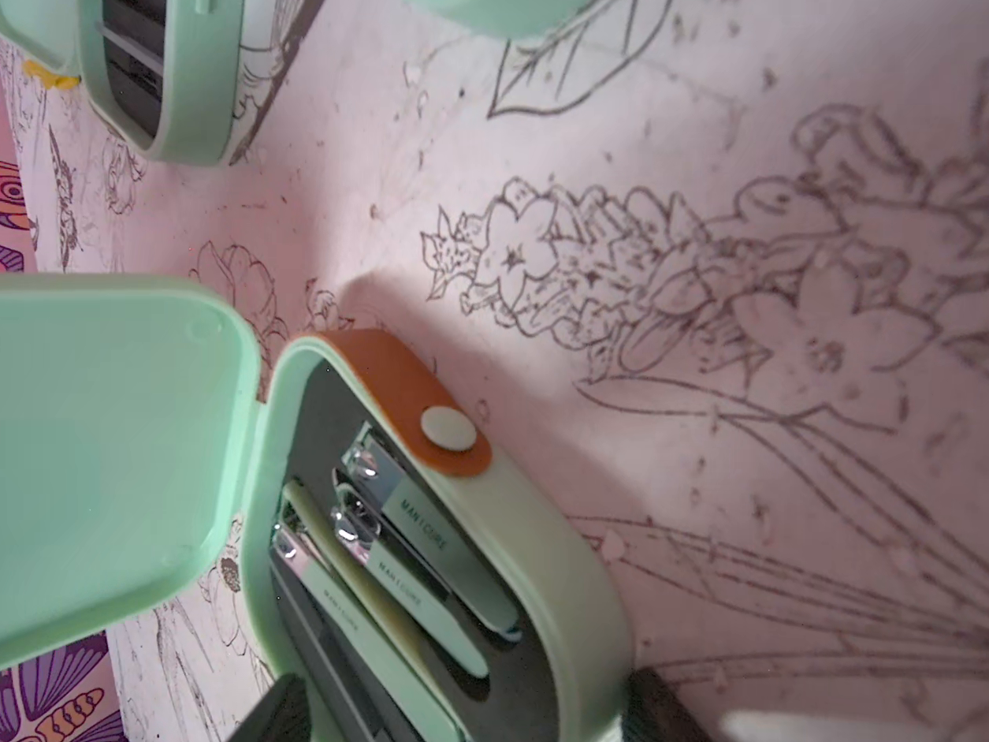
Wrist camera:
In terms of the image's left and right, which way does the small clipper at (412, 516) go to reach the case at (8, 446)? left
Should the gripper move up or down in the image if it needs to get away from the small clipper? down
